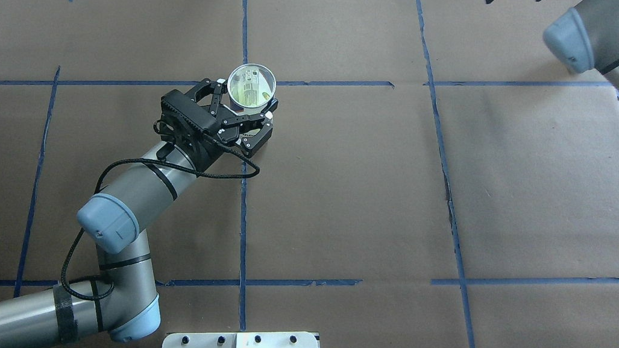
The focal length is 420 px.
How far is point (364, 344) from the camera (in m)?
0.721
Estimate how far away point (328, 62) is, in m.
0.916
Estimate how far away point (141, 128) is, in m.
0.859
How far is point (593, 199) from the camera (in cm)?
81.9
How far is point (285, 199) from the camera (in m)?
0.808
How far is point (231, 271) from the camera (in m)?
0.760
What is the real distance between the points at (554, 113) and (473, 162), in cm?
21.8
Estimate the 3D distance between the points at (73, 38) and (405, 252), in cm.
81.8
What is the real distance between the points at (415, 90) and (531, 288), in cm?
42.5
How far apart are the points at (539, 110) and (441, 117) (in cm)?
21.3
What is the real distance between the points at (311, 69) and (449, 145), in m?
0.320
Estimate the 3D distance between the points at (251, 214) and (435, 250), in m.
0.346
